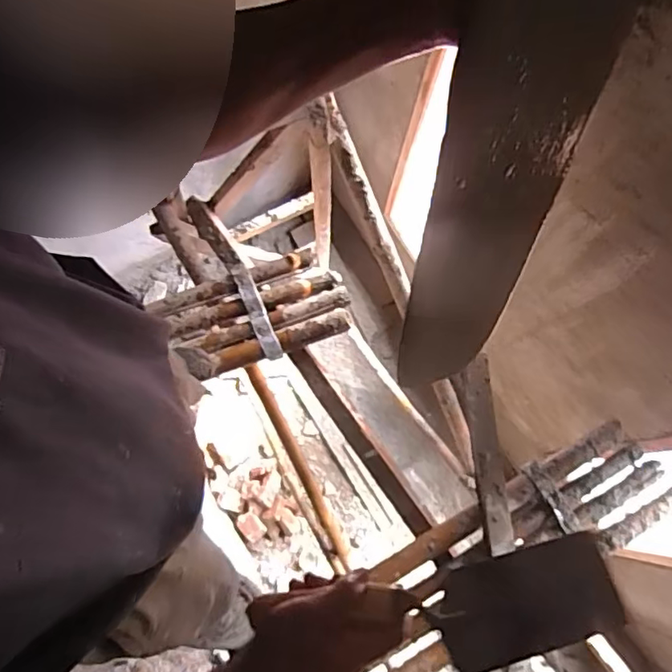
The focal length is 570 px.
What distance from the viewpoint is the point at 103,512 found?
363mm

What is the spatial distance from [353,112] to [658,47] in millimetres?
1189

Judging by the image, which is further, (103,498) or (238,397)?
(238,397)

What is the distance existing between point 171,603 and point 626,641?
241.1 centimetres

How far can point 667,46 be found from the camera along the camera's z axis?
1.031 m

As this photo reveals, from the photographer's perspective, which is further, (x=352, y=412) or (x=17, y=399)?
(x=352, y=412)

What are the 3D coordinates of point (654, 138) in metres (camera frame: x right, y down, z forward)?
(0.618, -0.381, 1.150)

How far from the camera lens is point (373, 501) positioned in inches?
102.50

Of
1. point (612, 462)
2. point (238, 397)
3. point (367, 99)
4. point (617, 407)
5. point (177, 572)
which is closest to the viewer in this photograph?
point (177, 572)

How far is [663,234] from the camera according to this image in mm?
1257

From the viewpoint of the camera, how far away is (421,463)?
9.061 feet

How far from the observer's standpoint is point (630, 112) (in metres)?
1.153

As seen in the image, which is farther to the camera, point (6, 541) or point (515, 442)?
point (515, 442)

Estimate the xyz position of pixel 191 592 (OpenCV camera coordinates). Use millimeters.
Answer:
(-173, 308, 668)

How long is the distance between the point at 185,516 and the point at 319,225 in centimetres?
145.2

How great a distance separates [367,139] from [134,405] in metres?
1.910

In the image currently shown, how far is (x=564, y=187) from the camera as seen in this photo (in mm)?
1412

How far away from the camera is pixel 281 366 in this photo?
105.04 inches

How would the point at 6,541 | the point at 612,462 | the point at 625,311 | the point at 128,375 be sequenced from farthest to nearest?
1. the point at 625,311
2. the point at 612,462
3. the point at 128,375
4. the point at 6,541

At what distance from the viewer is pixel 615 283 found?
4.875 feet

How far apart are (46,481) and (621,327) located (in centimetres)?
156.1

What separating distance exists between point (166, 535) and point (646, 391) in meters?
1.524

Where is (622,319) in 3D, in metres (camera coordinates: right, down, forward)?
(0.753, -0.040, 1.542)
